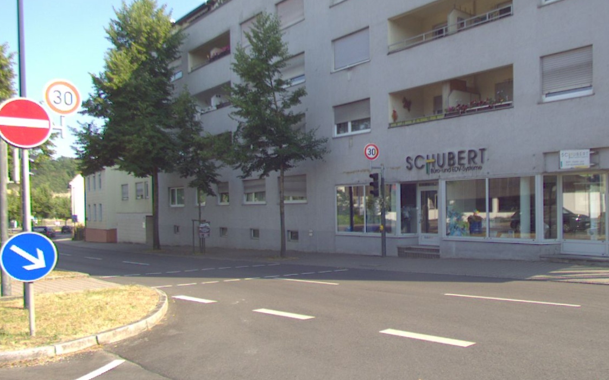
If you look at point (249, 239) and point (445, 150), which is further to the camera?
point (249, 239)

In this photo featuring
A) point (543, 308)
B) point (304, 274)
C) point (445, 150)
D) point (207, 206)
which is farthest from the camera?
point (207, 206)

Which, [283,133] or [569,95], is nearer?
[569,95]

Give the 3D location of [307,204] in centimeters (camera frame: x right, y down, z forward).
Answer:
(19, 68, 2496)

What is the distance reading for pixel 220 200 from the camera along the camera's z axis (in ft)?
107

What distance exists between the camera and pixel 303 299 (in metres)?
10.7

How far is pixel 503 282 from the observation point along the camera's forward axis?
1284 cm

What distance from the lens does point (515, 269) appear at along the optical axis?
14762 mm

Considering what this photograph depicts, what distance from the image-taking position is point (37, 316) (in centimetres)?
873

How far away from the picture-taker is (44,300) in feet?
35.4

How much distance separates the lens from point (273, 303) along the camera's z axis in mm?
10318

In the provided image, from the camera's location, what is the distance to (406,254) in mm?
19850

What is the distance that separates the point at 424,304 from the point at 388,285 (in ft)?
12.3

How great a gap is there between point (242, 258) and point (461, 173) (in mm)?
11560

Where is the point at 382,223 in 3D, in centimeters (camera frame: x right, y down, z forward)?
(320, 135, 2190)

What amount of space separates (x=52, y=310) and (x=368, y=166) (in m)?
14.2

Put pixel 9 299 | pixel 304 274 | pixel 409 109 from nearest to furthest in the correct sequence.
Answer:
pixel 9 299 < pixel 304 274 < pixel 409 109

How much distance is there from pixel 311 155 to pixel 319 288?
10452 mm

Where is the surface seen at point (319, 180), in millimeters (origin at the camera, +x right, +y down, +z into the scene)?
(692, -412, 24233)

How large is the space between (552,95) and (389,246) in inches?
316

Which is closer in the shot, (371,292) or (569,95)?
(371,292)

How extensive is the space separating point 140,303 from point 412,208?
14049 mm

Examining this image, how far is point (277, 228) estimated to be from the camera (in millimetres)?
27231
